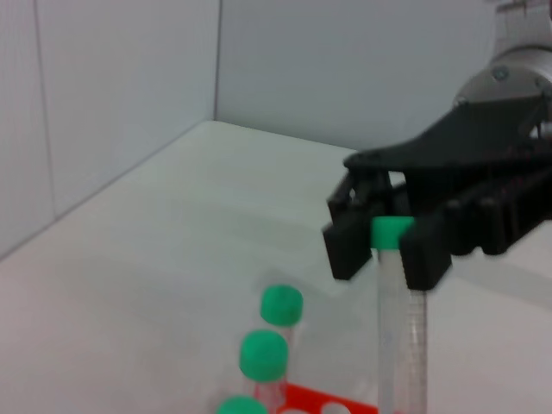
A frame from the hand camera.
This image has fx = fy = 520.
farthest of the point at <93, 300> and the point at <498, 291> ... The point at <498, 291>
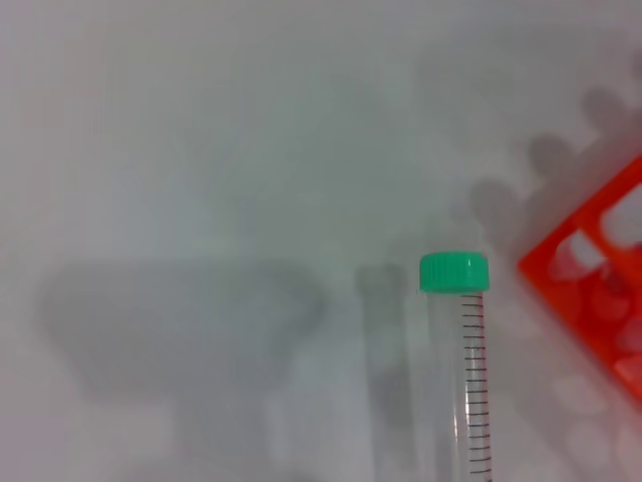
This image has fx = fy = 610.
farthest of the point at <172, 250> and the point at <558, 128> ... The point at <558, 128>
